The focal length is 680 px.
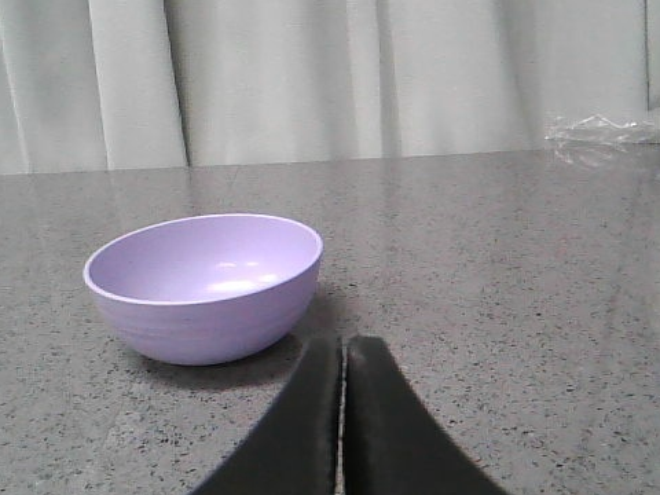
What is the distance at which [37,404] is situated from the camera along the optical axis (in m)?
0.365

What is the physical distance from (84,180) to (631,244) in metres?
0.579

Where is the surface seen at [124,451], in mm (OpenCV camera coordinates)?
(-95, 94, 324)

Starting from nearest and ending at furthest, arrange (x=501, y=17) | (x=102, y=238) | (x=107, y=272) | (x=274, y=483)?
(x=274, y=483) → (x=107, y=272) → (x=102, y=238) → (x=501, y=17)

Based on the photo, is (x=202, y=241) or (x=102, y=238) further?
(x=102, y=238)

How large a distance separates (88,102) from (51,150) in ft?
0.244

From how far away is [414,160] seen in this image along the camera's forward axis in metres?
0.803

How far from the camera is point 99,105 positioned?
0.806 metres

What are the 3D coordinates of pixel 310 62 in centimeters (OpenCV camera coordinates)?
(-2.3, -21.6, 79.0)

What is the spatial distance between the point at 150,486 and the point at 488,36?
0.637m

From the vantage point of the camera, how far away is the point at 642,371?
361mm

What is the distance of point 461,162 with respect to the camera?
777 millimetres

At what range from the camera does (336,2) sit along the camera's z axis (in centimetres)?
77.2

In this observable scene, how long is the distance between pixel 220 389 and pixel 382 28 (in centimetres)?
54.9

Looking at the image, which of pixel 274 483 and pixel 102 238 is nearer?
pixel 274 483

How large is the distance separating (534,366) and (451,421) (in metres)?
0.069

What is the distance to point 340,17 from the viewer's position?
0.778 metres

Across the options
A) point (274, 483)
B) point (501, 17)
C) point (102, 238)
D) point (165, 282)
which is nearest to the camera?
point (274, 483)

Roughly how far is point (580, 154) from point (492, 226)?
0.853 feet

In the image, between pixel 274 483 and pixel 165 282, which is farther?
pixel 165 282

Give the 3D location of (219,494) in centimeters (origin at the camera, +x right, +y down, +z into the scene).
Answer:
(-1.1, 2.5, 7.2)

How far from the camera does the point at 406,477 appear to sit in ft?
0.250

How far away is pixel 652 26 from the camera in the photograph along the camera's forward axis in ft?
2.527
